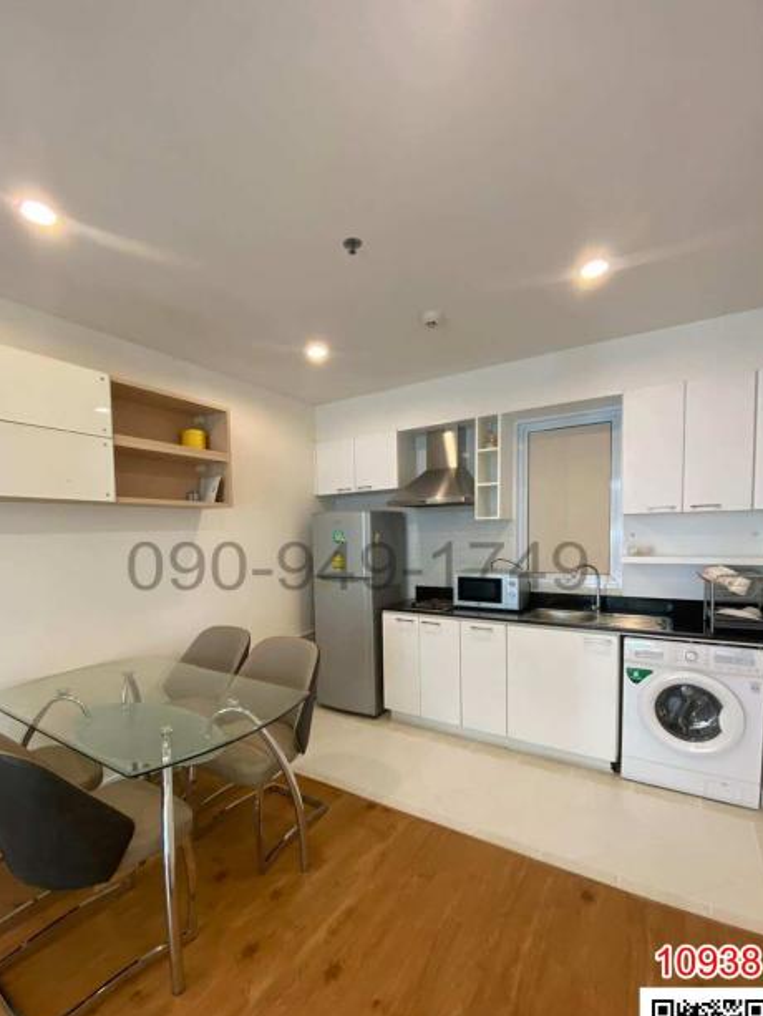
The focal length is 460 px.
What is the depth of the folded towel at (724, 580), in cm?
243.0
